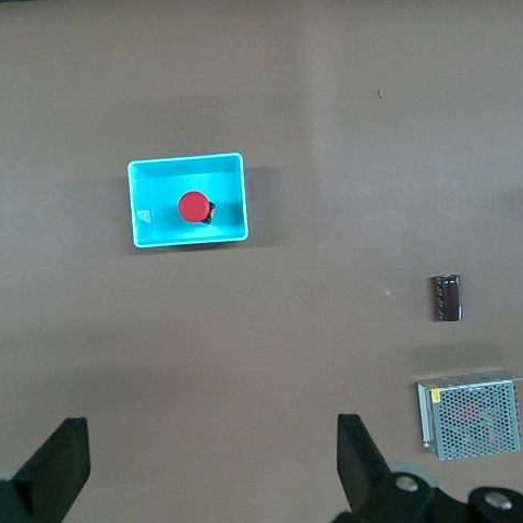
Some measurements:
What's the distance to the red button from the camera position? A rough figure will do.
That's 52 centimetres.
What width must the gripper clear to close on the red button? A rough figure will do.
I'd put it at 4 centimetres.
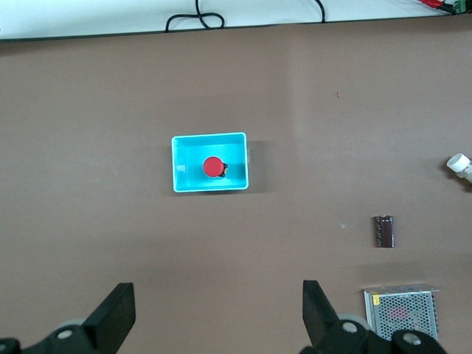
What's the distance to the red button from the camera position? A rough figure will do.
That's 53 centimetres.
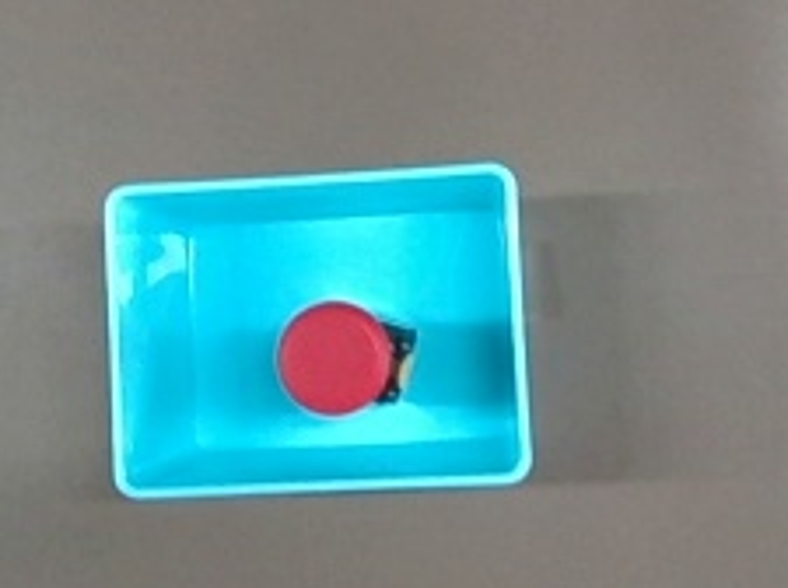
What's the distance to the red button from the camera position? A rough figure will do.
That's 45 centimetres.
